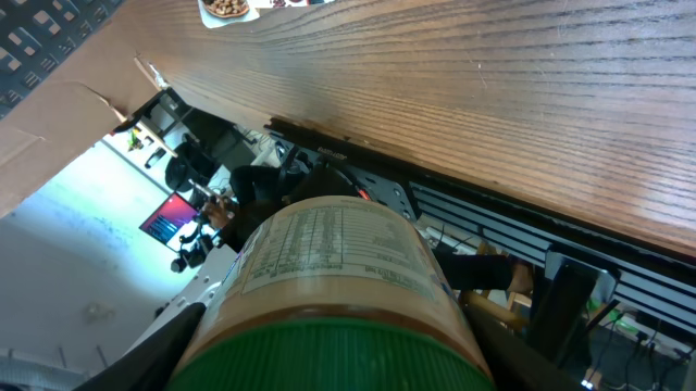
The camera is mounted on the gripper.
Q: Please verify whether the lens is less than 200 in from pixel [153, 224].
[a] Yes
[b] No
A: a
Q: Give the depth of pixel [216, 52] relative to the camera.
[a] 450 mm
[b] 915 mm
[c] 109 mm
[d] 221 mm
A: a
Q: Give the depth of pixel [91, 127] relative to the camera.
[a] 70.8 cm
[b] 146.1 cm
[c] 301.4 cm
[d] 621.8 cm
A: a
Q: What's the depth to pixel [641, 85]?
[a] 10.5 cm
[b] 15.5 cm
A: b
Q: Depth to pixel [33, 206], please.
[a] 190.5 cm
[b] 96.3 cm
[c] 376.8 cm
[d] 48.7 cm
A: c
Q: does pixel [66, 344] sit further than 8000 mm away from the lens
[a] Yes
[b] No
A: b
